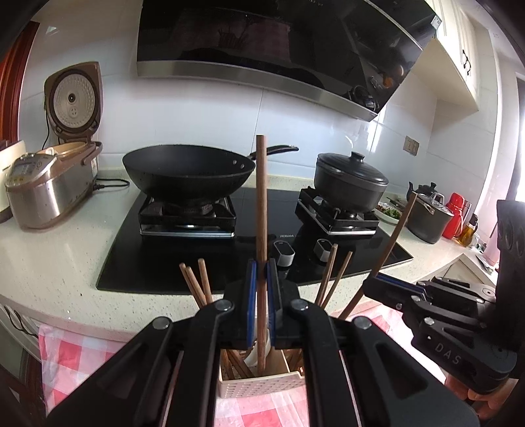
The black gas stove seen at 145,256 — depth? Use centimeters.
33.3 centimeters
